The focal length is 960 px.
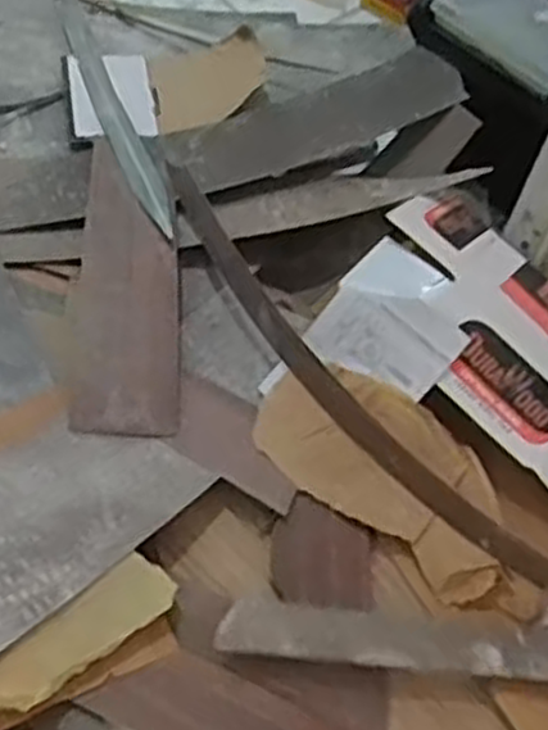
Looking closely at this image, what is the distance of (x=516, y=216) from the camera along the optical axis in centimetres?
87.8

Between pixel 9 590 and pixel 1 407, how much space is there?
177 mm

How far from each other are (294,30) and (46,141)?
0.344 metres

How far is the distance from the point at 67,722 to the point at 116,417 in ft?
0.759

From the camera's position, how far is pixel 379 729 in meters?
0.681

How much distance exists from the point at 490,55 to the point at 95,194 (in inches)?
15.42

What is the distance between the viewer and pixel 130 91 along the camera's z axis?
1024 mm

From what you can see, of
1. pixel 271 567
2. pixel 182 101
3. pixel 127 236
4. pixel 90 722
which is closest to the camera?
pixel 90 722

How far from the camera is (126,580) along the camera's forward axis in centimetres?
66.7

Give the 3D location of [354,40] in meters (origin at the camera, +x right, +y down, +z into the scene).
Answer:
(0.099, -0.399, 1.167)

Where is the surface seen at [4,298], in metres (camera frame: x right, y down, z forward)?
(-0.239, -0.059, 0.835)

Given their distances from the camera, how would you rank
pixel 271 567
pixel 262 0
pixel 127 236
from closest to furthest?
pixel 271 567, pixel 127 236, pixel 262 0

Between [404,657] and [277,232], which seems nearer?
[404,657]

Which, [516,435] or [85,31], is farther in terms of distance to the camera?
[85,31]

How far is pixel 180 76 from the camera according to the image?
3.404 feet

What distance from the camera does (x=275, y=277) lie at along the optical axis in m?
0.896

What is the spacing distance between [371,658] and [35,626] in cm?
23.4

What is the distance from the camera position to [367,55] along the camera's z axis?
3.523ft

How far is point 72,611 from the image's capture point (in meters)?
0.645

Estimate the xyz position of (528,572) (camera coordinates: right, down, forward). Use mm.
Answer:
(184, 150, 708)

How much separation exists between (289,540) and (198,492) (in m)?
0.079

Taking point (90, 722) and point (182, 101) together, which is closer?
point (90, 722)

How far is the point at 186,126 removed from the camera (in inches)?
39.28
